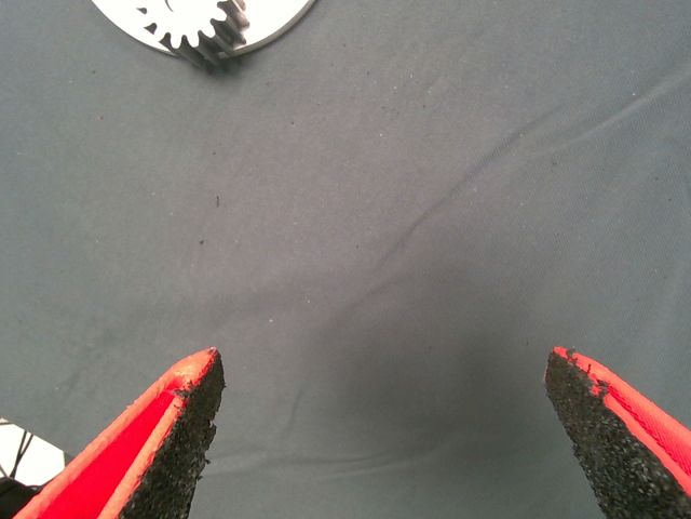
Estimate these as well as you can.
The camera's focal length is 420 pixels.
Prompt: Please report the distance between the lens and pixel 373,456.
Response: 22.6 cm.

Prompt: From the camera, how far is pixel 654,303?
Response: 20.9 cm.

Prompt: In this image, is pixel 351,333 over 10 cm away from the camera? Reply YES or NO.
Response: YES.

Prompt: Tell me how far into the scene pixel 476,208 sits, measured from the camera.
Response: 20.8 cm.

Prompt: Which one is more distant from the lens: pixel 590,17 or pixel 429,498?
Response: Pixel 429,498.

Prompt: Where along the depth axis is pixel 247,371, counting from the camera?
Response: 22.5 cm.

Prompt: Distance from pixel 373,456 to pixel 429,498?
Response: 3.9 cm.

